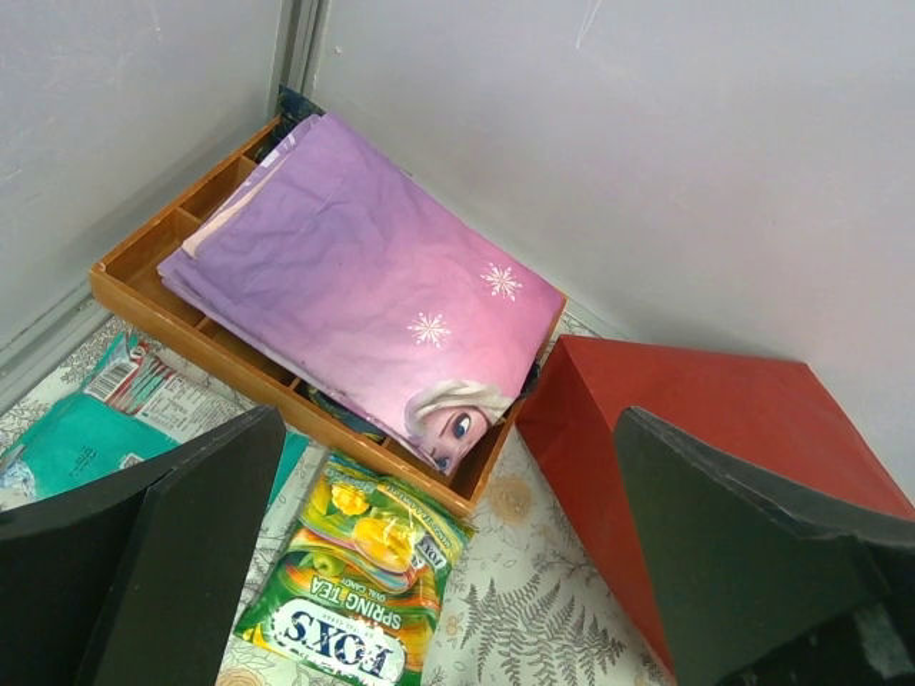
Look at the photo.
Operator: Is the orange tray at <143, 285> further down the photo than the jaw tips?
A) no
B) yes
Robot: A
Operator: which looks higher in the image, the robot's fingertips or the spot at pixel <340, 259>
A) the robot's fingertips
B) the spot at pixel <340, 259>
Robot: B
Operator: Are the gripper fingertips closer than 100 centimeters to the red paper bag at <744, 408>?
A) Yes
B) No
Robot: A
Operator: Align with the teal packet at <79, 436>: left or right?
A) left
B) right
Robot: A
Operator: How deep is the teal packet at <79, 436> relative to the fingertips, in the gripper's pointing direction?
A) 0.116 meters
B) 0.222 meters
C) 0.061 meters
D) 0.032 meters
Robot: A
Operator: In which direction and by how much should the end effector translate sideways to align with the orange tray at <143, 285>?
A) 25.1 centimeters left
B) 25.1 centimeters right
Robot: A
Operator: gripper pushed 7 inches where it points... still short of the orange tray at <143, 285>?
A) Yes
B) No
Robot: A
